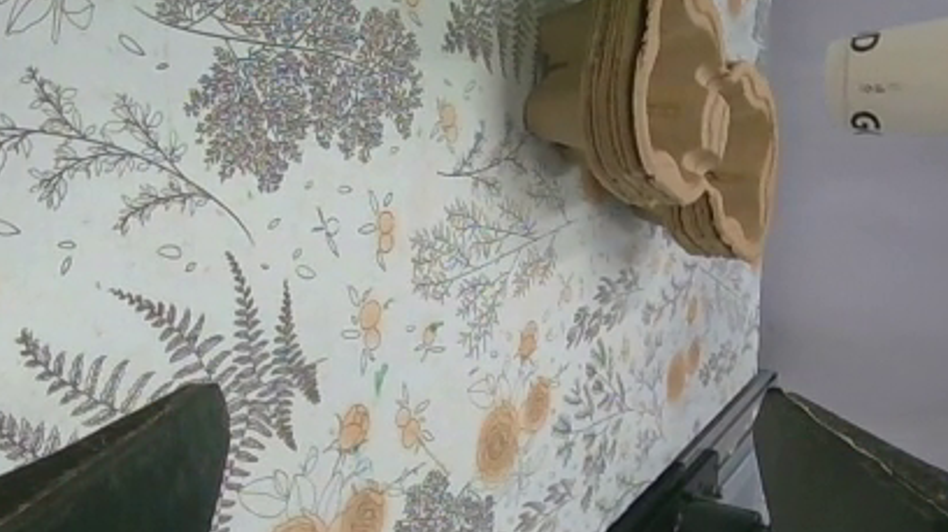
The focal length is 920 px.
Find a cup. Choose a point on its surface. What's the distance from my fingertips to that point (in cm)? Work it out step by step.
Where the fingertips would meet: at (491, 409), depth ≈ 14.9 cm
Cup: at (918, 80), depth ≈ 55.7 cm
Ahead = object depth − fingertip depth = 55.7 − 14.9 = 40.8 cm
Right of the fingertips ≈ 25.9 cm
Down from the fingertips ≈ -15.2 cm
Straight-line distance = √(ahead² + right² + down²) = √(40.8² + 25.9² + (-15.2)²) = 50.7 cm
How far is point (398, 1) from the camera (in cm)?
35.2
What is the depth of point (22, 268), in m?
0.230
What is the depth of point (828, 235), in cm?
86.7
